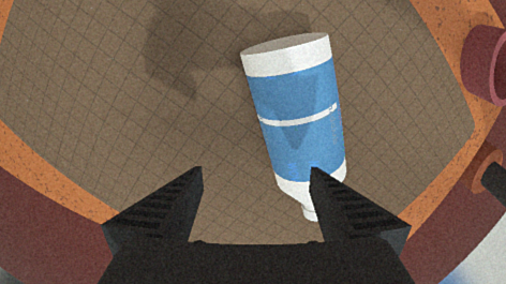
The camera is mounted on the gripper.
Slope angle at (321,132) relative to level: 13°
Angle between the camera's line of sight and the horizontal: 62°
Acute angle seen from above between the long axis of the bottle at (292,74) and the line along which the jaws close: 74°
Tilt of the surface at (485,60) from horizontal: 89°
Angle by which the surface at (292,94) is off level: 13°
